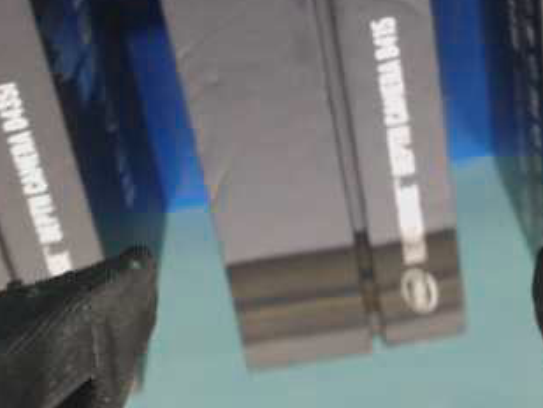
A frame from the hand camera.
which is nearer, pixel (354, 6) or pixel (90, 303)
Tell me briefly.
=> I'd say pixel (90, 303).
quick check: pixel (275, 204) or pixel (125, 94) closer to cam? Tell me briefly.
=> Pixel (275, 204) is closer.
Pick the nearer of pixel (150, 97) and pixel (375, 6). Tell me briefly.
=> Looks like pixel (375, 6).
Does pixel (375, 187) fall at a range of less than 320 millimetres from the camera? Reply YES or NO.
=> YES
